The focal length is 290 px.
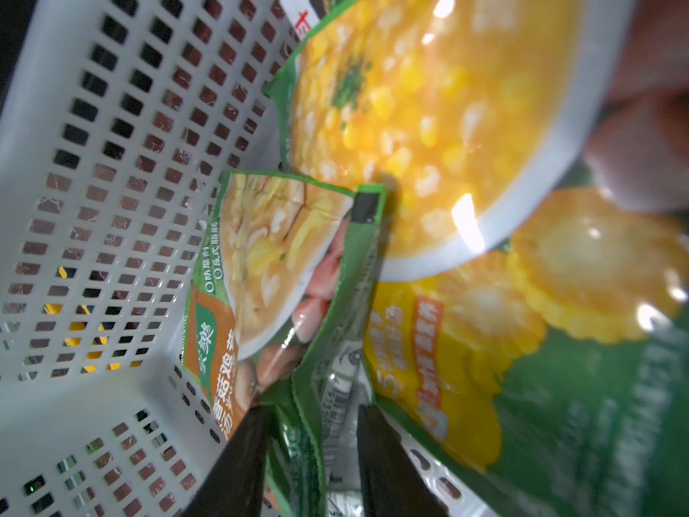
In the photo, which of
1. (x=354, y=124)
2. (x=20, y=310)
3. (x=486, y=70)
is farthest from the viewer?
(x=20, y=310)

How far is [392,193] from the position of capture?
7.7cm

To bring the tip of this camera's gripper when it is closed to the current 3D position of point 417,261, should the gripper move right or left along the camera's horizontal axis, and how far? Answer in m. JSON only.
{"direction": "right", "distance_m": 0.029}

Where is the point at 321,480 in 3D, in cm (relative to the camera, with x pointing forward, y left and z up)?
(8.6, 0.7, -6.1)

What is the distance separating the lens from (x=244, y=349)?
0.307 feet

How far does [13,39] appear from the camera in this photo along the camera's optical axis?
0.135 metres

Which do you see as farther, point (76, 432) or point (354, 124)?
point (76, 432)

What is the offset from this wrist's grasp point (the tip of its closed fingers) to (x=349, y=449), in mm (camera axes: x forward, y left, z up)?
(3, -12, -10)

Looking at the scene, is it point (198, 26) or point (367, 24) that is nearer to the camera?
point (367, 24)

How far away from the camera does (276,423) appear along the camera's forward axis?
85 mm

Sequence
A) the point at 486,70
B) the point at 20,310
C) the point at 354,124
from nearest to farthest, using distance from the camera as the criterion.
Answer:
the point at 486,70 → the point at 354,124 → the point at 20,310

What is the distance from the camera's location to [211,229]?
0.490 ft

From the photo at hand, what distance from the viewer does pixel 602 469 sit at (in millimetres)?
57

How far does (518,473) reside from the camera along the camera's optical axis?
0.071 m

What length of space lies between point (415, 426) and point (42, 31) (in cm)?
17.8

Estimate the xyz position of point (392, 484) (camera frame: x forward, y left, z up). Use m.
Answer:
(0.065, -0.010, -0.046)

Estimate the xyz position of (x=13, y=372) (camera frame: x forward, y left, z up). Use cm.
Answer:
(13.2, 17.2, -5.6)

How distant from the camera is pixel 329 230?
8.1 cm

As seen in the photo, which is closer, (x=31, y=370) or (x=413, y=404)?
(x=413, y=404)

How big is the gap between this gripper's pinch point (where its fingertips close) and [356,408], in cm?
1.5

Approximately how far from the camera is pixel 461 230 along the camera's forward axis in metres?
0.067

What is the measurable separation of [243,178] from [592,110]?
126 millimetres

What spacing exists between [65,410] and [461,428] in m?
0.213

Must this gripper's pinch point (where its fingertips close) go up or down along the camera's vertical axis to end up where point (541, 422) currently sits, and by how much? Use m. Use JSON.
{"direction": "up", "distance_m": 0.019}

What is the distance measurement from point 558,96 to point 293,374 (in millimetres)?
82

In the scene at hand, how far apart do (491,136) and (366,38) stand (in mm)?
41

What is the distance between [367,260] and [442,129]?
33mm
